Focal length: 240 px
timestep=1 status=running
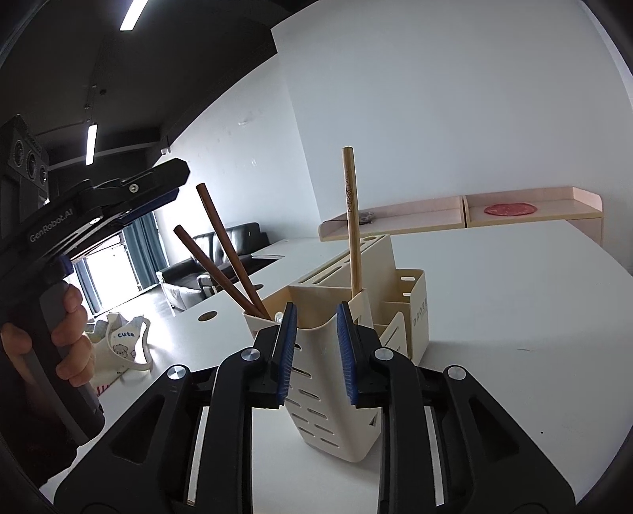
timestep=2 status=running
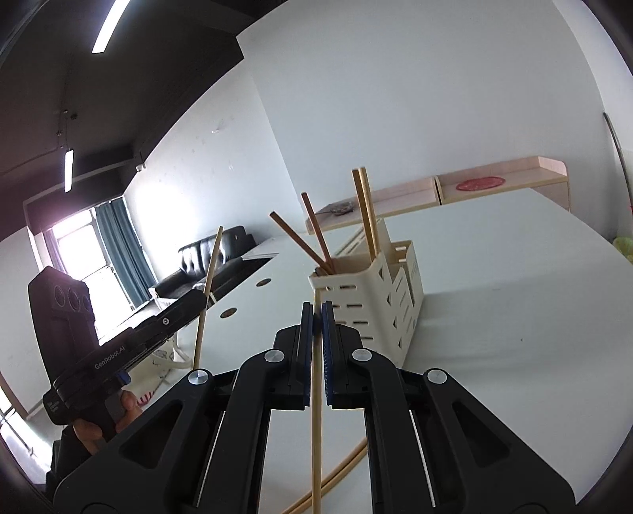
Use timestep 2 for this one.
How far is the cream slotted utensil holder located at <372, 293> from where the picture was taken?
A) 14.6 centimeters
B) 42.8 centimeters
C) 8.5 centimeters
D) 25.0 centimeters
D)
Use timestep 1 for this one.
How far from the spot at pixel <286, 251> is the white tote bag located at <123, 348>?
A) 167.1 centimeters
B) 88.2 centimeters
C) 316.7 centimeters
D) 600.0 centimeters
A)
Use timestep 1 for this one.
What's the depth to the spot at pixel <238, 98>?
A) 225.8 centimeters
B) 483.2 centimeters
A)
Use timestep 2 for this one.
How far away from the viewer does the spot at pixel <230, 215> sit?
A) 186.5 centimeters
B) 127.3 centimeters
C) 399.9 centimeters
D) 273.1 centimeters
D)
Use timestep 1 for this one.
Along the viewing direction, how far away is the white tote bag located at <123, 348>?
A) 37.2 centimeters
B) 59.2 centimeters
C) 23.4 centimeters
A)
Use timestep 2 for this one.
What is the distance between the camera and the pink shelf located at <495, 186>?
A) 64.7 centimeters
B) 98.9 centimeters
B)
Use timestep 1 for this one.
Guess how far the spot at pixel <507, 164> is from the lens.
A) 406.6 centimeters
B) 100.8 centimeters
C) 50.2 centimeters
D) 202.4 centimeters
B)
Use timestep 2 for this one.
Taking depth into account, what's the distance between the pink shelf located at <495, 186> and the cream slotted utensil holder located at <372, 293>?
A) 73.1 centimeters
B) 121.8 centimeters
B)
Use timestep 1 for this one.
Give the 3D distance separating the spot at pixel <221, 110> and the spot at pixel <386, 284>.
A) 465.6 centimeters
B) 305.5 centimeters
B)
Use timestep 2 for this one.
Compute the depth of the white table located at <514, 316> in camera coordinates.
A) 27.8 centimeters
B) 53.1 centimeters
A)
